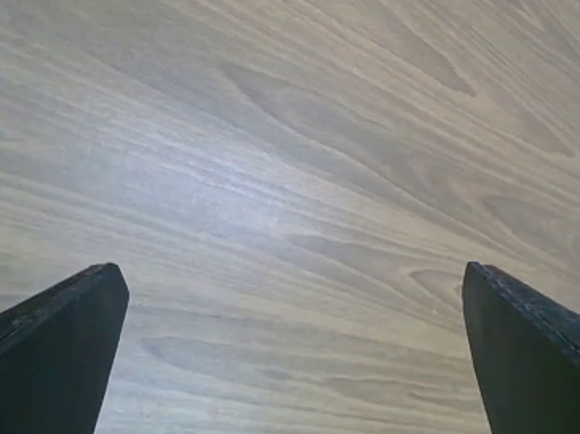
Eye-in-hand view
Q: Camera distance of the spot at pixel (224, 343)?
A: Close to 31.2 cm.
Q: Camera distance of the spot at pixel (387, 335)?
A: Close to 37.7 cm.
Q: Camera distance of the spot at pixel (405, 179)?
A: Close to 37.6 cm.
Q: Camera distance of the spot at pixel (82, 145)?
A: Close to 26.5 cm.
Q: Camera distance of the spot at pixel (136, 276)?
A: Close to 28.3 cm.
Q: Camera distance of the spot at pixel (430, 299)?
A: Close to 39.7 cm.
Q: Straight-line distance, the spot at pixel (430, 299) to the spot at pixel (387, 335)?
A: Just about 4.2 cm.
